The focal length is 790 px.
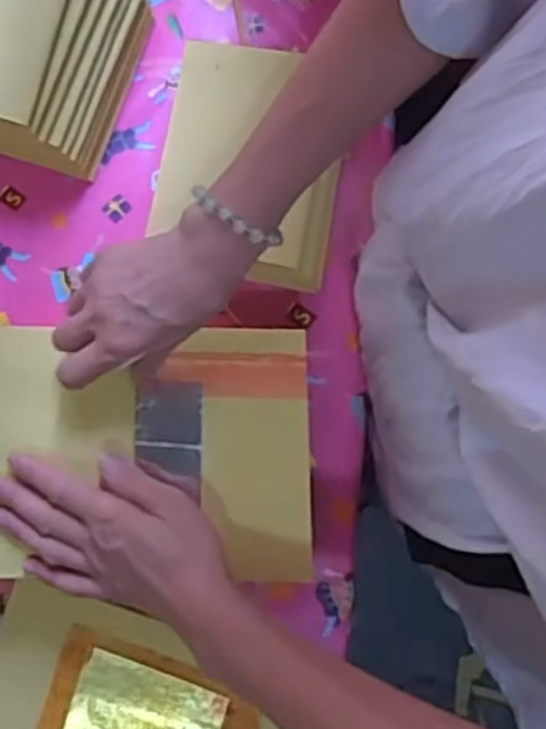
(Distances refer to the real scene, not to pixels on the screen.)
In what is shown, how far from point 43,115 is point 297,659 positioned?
1.265 ft

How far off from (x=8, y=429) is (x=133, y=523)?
11.1cm

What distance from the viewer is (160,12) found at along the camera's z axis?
640 millimetres

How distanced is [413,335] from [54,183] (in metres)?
0.331

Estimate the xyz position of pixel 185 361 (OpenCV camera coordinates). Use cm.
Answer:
(-6.1, -0.4, 54.6)

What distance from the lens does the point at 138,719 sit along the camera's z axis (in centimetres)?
59.7

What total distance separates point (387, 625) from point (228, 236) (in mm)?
1039

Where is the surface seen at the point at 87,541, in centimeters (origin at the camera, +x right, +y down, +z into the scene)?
(-11.5, 10.6, 49.9)

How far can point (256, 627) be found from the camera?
0.455 m

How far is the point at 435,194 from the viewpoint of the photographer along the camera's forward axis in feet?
1.236

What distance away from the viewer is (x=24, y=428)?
525mm

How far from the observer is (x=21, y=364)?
0.537 metres

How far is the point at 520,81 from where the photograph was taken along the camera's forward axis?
31.9 cm

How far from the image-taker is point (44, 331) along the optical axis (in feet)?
1.838

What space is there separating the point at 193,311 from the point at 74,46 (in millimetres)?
238

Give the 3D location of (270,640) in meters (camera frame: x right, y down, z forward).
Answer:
(-0.004, 0.141, 0.450)

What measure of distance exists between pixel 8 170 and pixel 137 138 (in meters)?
0.112

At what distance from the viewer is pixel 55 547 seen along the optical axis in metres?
0.508
